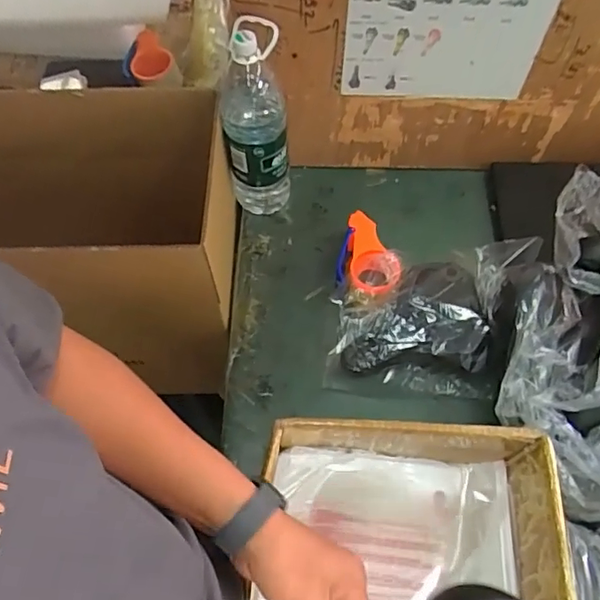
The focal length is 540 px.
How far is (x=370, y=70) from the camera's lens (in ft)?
2.63

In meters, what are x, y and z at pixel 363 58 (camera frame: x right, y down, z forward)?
(0.092, -0.349, 0.784)

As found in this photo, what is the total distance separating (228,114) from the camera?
2.649ft

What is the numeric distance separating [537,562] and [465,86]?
64.8cm

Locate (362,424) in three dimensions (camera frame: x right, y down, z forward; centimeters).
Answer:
(6.8, 13.5, 57.9)

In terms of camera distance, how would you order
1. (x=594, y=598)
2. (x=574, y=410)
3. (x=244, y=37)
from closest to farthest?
(x=594, y=598)
(x=574, y=410)
(x=244, y=37)

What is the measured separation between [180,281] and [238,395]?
20.6 cm

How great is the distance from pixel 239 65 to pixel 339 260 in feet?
1.05

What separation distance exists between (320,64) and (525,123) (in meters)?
0.34

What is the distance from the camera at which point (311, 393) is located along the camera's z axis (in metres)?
0.81

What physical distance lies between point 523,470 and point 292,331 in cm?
39.7

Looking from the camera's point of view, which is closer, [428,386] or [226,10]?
[428,386]

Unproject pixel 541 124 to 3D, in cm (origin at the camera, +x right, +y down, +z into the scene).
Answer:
(38.6, -28.0, 86.3)

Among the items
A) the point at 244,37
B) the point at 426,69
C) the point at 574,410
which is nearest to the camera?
the point at 574,410

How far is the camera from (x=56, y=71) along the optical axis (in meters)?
1.03

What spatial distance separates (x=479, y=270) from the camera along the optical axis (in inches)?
33.84

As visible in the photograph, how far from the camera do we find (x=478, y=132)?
889 millimetres

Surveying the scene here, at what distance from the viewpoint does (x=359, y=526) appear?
0.68 meters

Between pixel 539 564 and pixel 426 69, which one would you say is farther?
pixel 426 69

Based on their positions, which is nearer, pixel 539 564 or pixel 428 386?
pixel 539 564

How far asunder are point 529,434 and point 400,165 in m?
0.56

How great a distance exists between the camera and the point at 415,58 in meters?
0.78

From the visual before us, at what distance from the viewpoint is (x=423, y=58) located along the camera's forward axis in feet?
2.55
